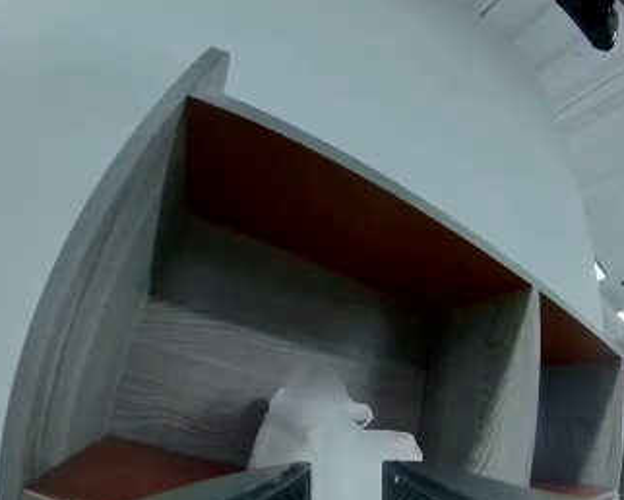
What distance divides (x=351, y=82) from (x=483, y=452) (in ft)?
1.677

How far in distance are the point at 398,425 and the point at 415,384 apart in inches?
1.99

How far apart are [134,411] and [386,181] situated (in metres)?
0.247

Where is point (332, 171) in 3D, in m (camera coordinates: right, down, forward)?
(0.012, -0.049, 0.184)

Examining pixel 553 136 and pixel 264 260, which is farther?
pixel 553 136

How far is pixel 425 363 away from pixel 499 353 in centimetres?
9.6

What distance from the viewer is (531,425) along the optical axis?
162 millimetres

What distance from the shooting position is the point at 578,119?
4.169ft

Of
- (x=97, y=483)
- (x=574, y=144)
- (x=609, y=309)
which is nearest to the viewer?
(x=97, y=483)

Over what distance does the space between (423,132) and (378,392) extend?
413 millimetres

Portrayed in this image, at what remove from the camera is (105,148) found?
265mm

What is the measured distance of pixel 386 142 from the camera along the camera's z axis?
1.365 feet

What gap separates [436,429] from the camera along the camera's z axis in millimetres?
241

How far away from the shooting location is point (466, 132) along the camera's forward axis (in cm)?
53.6

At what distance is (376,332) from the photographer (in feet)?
0.952

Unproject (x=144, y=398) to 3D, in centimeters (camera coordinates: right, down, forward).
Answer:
(-13.4, 10.7, 19.4)

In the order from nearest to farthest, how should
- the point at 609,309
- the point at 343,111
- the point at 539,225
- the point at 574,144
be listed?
the point at 343,111
the point at 539,225
the point at 574,144
the point at 609,309

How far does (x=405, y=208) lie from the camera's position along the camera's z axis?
193 millimetres

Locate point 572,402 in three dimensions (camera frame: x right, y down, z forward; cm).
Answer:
(42.5, 22.6, 32.0)

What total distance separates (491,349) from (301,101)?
369mm

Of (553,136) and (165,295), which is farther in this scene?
(553,136)

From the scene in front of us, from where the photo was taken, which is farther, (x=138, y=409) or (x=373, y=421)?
(x=373, y=421)

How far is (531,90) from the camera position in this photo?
0.985 meters
